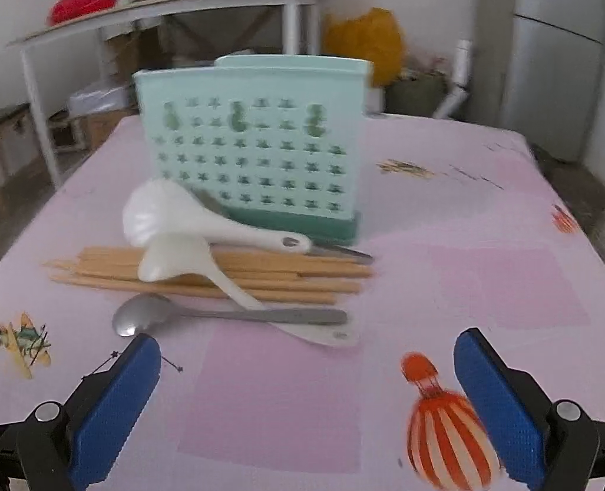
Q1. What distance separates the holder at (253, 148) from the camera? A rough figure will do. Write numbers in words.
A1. twenty-seven centimetres

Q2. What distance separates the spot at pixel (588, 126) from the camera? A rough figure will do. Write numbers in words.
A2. one hundred forty-seven centimetres

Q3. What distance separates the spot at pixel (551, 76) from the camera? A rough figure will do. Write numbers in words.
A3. one hundred thirty-six centimetres

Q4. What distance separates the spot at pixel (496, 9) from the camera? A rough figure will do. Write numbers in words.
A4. one hundred thirty-nine centimetres

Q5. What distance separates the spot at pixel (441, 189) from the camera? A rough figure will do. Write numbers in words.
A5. thirty-nine centimetres

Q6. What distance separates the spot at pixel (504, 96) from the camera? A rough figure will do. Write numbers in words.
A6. one hundred forty-nine centimetres

